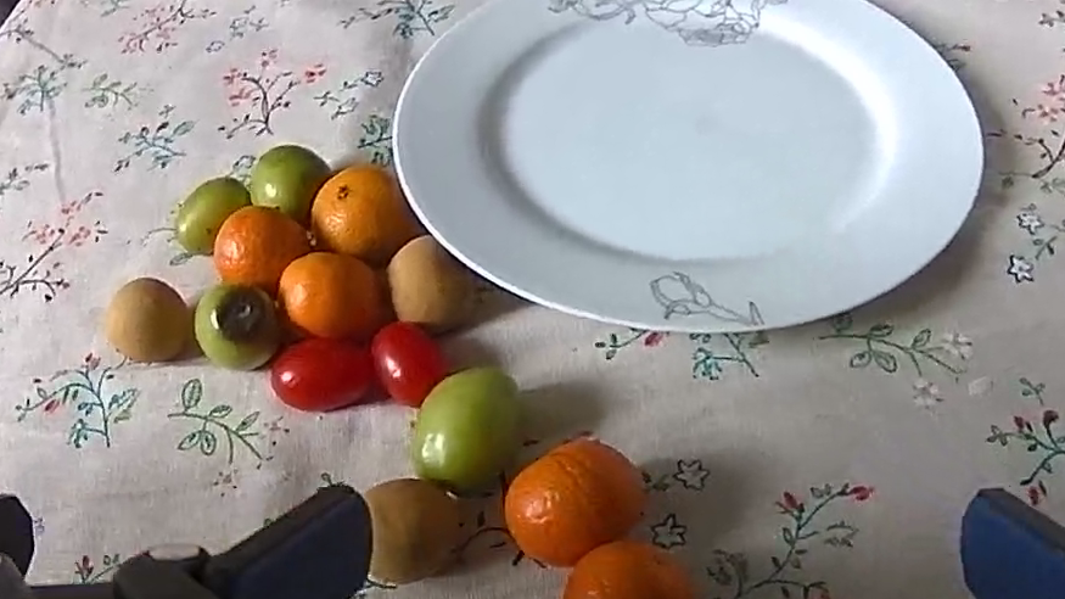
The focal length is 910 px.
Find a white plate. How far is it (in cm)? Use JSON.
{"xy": [680, 143], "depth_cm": 31.8}
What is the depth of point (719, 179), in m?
0.304
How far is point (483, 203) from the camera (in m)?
0.287
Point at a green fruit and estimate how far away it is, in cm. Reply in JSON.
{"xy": [471, 418], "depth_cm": 22.7}
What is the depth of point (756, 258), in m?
0.279
